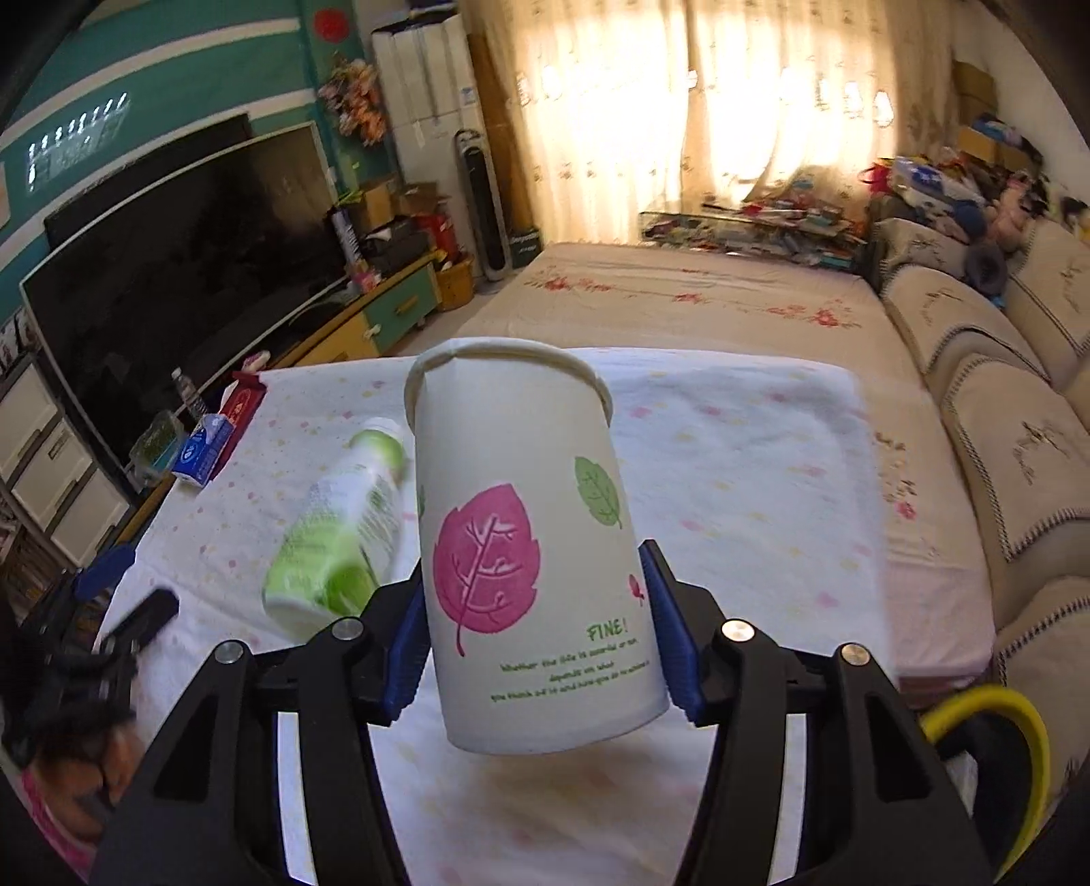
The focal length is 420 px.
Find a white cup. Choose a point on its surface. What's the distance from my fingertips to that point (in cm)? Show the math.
Where the fingertips would meet: at (545, 562), depth ≈ 12.9 cm
White cup: at (539, 610), depth ≈ 7.7 cm
Ahead = object depth - fingertip depth = 7.7 - 12.9 = -5.2 cm
Right of the fingertips ≈ -0.2 cm
Down from the fingertips ≈ -0.5 cm
Total distance = √(ahead² + right² + down²) = √((-5.2)² + (-0.2)² + (-0.5)²) = 5.2 cm
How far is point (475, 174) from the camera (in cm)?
184.5
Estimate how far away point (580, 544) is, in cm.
8.6
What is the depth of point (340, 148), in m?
1.611
